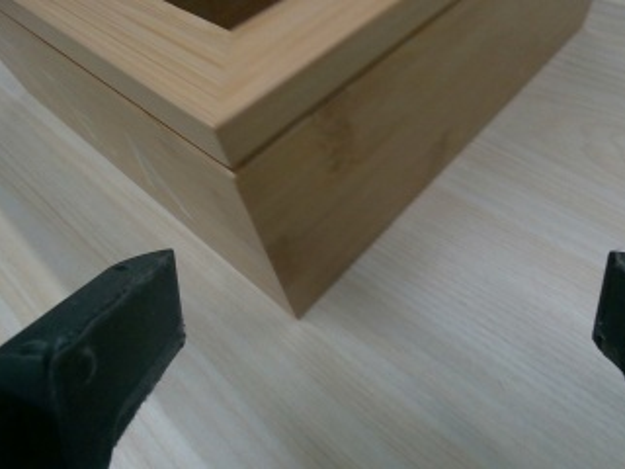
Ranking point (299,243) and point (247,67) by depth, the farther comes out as point (299,243).
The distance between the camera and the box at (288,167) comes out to 4.1 inches.
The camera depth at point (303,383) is 5.4 inches.
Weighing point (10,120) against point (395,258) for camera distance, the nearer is point (395,258).
